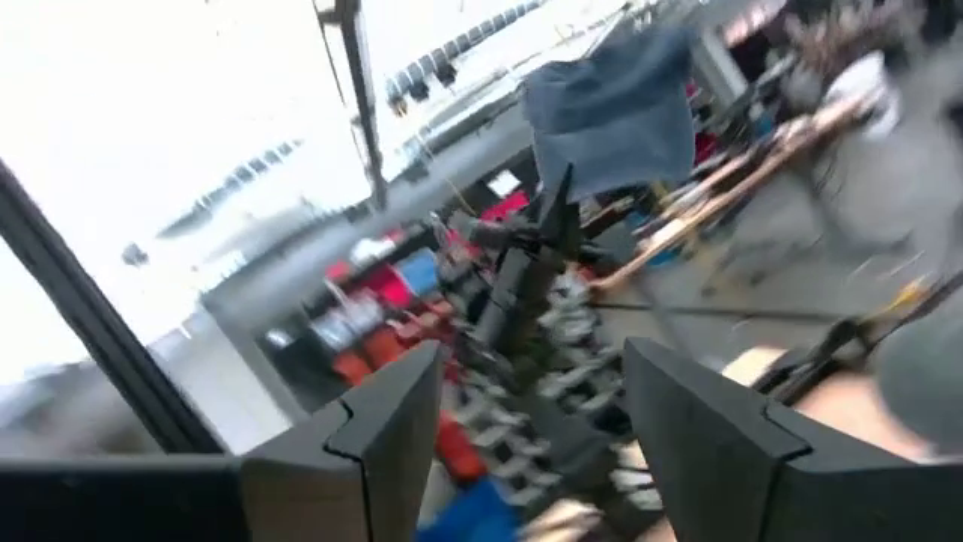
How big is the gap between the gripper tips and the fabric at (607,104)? 37.6 cm
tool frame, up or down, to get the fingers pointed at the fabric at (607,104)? up
